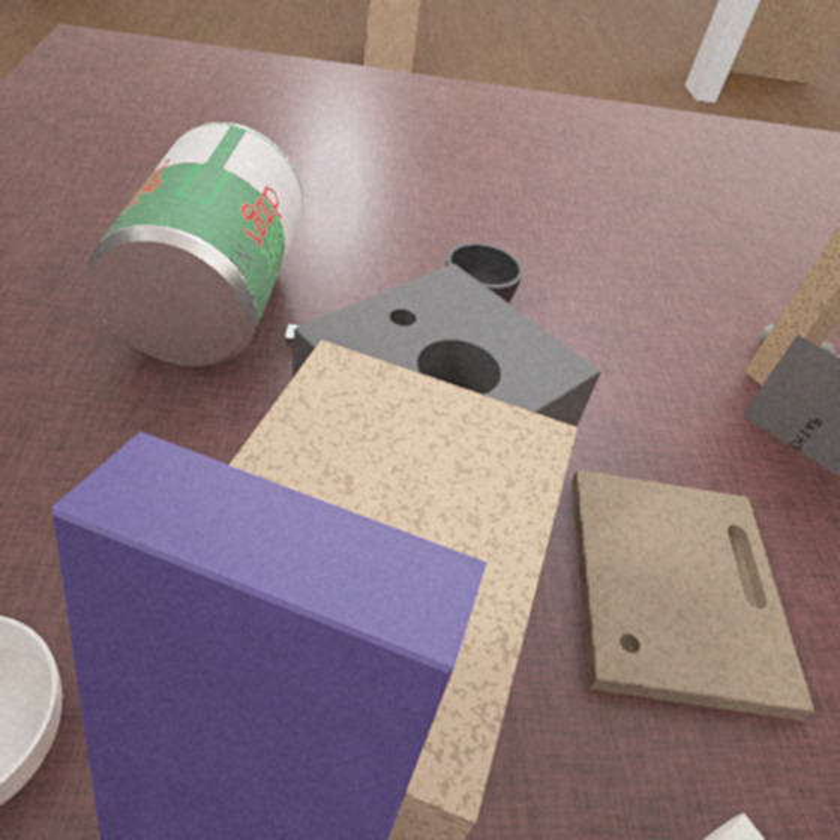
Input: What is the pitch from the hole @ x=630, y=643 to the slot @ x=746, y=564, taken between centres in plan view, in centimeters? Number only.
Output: 7.0
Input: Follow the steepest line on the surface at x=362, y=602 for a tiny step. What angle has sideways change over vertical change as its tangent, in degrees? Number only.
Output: 80
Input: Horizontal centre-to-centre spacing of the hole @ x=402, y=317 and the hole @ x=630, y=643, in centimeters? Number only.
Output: 13.6
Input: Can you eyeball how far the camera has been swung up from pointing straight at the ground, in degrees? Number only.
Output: 45
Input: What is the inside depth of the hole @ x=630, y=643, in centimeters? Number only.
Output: 0.6
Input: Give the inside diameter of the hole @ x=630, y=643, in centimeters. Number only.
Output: 0.8
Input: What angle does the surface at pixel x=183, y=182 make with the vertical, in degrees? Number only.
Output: 84
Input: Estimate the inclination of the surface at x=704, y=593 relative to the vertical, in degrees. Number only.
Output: 90
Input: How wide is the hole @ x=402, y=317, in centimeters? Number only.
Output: 1.1
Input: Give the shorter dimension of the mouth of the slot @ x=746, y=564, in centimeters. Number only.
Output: 0.9
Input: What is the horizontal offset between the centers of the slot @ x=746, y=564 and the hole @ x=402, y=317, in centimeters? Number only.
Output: 16.3
